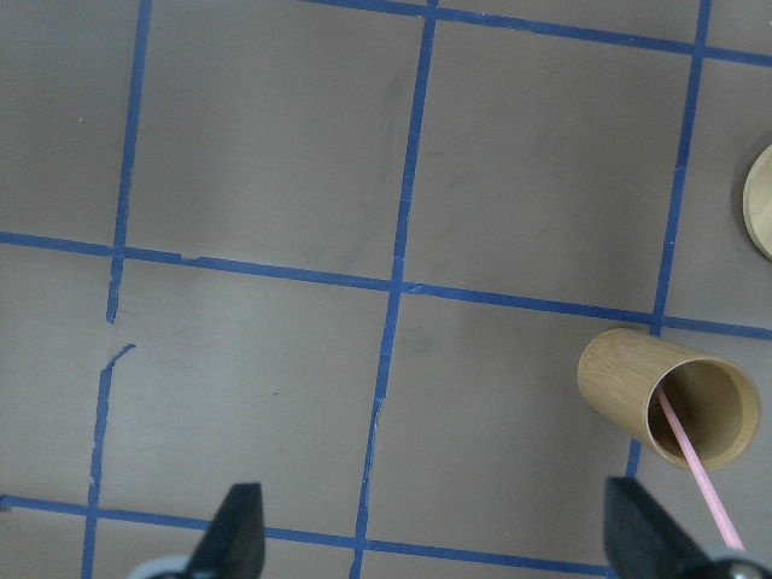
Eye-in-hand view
Question: A person stands in front of the camera, facing it. Which of their hands, left or right, is nearer to the tan wooden cup at (625, 362)?
Answer: left

Question: If someone said the camera shows the pink chopstick at (727, 531) on the gripper's left, would you disagree or agree?
Answer: disagree

